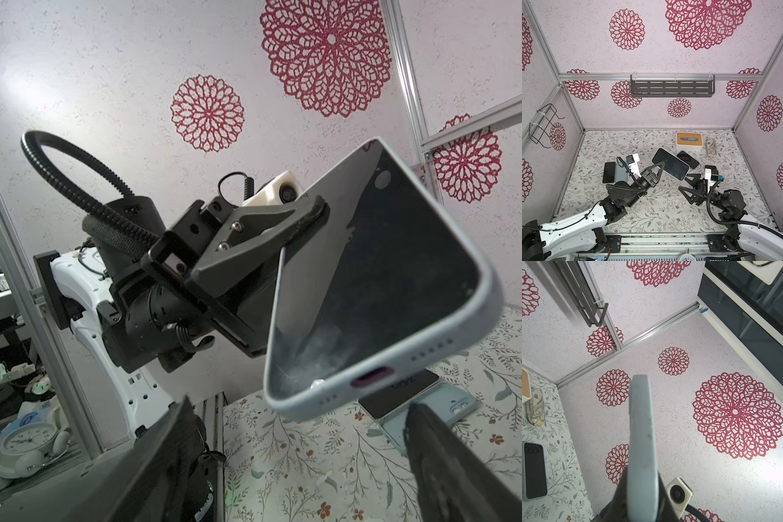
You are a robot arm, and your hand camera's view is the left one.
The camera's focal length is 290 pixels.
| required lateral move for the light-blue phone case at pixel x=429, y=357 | right |
